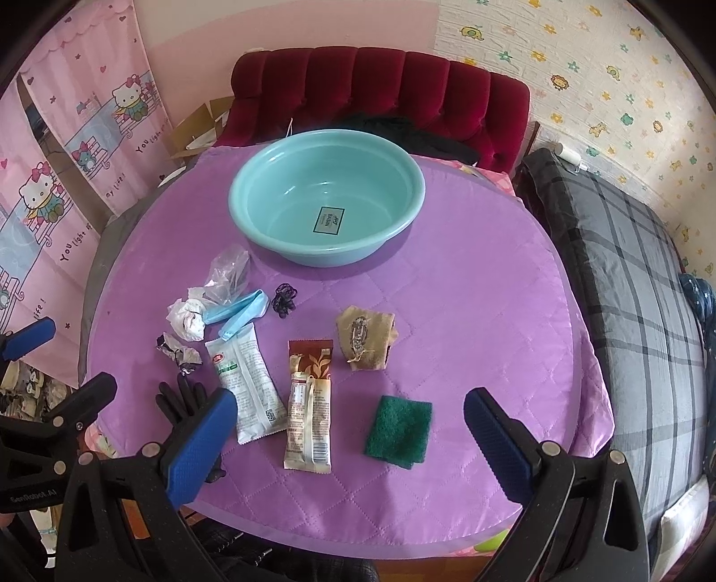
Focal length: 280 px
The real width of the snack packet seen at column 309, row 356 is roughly 4.7 cm.
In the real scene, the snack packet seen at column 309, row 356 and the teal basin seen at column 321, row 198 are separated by 27.5 cm, point to point.
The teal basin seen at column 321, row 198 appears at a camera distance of 44.5 cm.
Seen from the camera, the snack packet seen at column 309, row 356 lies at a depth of 32.2 cm.
